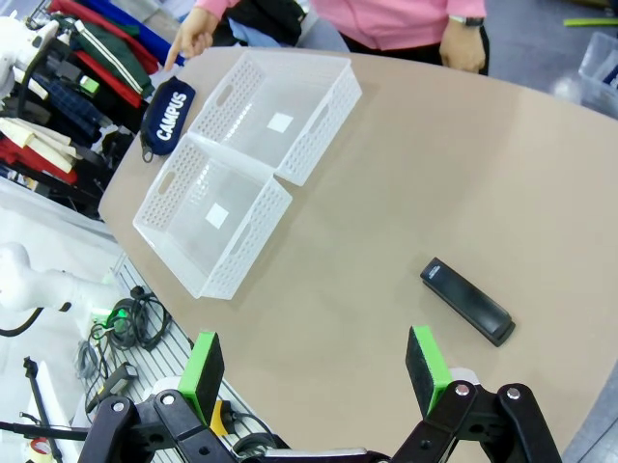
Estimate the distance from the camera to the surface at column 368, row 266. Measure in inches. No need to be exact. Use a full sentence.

Looking through the camera, the surface at column 368, row 266 is about 18 inches away.

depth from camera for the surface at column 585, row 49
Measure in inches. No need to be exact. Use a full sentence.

From the lens, the surface at column 585, row 49 is about 46 inches away.

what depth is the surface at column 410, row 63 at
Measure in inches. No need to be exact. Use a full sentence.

The range from the camera to the surface at column 410, row 63 is 20 inches.

